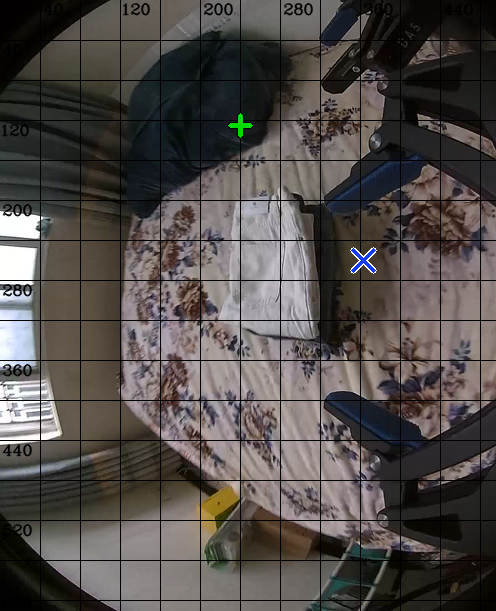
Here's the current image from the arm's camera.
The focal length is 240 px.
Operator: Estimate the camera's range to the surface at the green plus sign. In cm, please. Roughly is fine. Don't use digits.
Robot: Fifty-three centimetres
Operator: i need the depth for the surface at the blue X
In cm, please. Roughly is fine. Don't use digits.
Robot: Forty-three centimetres
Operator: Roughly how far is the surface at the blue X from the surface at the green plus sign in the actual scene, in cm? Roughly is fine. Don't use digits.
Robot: Fifty-two centimetres
